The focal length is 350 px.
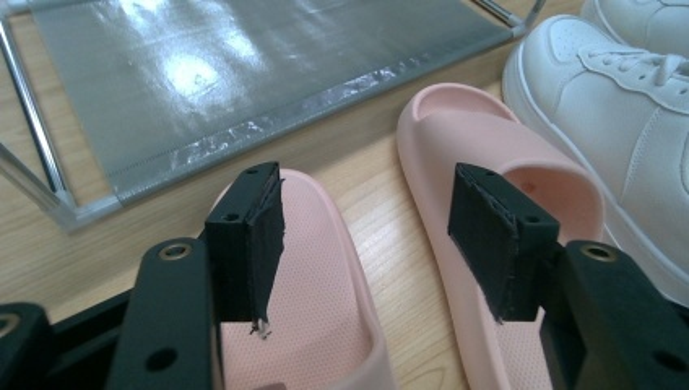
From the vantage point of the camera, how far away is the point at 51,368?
0.060 meters

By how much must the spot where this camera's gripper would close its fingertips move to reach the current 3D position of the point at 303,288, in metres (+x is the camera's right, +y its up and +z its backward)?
(-0.029, -0.060, -0.101)

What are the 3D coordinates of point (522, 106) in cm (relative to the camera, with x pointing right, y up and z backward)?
(15.7, 7.8, -30.9)

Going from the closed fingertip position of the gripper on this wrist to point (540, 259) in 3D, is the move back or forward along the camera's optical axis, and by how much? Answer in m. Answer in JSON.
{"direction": "back", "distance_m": 0.028}

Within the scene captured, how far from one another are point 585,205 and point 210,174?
0.811 feet

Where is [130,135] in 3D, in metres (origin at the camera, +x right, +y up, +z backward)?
(-0.161, 0.045, -0.264)

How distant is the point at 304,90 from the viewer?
1.028 ft

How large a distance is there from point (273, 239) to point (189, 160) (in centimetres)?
19.0

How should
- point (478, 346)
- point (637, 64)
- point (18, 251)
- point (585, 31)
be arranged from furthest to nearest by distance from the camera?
point (585, 31), point (637, 64), point (18, 251), point (478, 346)

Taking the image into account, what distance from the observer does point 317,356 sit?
0.193 m

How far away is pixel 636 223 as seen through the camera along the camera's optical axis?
22.6cm

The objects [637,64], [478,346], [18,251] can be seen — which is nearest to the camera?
[478,346]

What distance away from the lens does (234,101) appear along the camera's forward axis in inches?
11.62

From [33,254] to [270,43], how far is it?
255mm

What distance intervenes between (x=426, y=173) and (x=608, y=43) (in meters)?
0.212

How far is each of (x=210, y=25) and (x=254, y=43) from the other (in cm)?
5.1

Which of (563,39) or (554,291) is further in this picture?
(563,39)

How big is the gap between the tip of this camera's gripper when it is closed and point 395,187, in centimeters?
16.5

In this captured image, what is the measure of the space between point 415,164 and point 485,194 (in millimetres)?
163

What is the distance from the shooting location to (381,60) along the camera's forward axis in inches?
13.71

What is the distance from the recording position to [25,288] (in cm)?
19.9

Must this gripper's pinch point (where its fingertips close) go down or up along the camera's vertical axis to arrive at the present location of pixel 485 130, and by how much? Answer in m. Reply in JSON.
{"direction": "up", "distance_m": 0.035}

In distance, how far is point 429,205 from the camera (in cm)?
23.8

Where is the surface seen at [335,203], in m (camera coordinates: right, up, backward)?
(-0.007, -0.006, -0.254)

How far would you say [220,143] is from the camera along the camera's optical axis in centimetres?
26.8

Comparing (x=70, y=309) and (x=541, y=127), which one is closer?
(x=70, y=309)

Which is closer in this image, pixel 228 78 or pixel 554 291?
pixel 554 291
